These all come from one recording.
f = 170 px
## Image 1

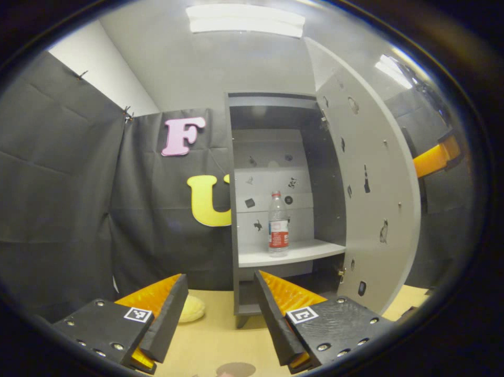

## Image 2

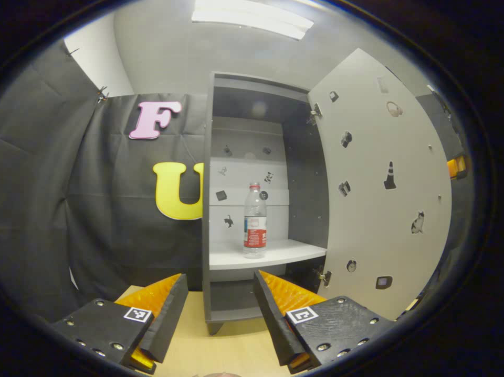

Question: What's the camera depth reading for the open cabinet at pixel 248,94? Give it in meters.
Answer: around 0.496 m

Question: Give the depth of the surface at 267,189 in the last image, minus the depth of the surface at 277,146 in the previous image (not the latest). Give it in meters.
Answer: -0.107 m

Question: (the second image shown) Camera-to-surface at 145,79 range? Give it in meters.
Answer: around 1.489 m

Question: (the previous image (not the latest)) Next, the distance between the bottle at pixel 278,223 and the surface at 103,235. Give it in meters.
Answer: around 0.888 m

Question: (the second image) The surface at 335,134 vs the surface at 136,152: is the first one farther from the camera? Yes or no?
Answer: no

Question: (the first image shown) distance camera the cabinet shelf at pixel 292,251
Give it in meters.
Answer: around 0.509 m

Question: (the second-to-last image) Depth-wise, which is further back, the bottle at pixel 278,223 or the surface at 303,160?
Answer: the surface at 303,160

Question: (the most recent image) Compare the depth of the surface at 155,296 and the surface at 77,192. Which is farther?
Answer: the surface at 77,192

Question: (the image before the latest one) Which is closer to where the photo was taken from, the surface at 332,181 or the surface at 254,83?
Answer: the surface at 332,181

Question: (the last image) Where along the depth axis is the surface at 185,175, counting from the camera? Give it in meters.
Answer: around 0.730 m

